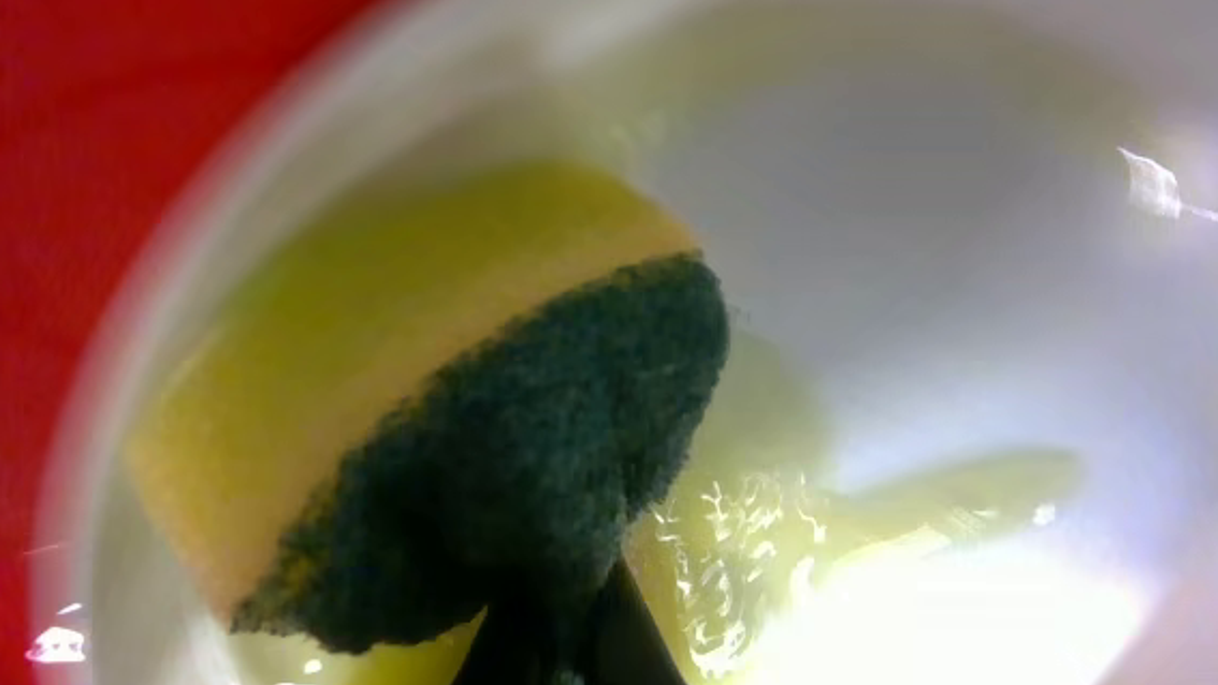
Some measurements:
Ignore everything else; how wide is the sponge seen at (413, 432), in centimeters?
Something like 5.8 cm.
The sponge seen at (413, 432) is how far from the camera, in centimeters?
The depth is 8.4 cm.
